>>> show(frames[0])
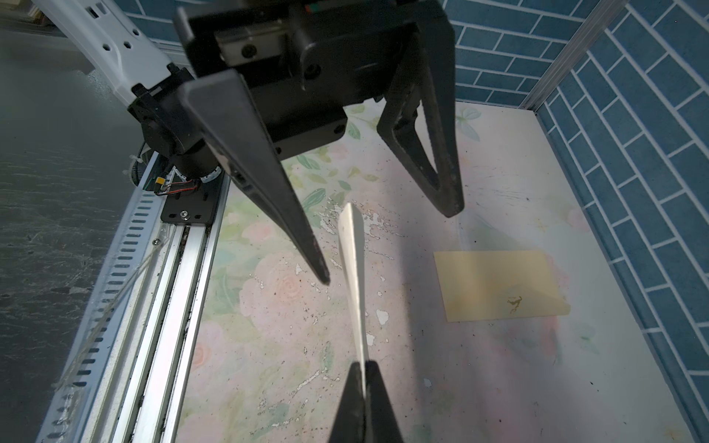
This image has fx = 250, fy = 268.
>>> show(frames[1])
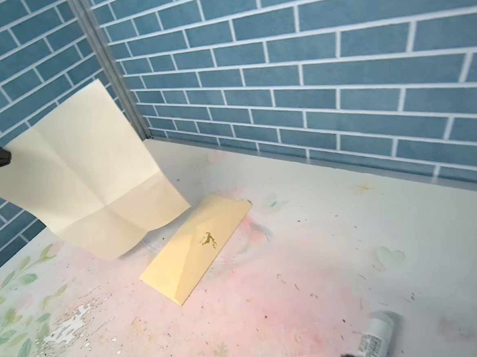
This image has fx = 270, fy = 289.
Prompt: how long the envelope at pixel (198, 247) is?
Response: Somewhere around 0.220 m.

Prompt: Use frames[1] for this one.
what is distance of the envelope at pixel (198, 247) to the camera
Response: The envelope at pixel (198, 247) sits about 0.502 m away.

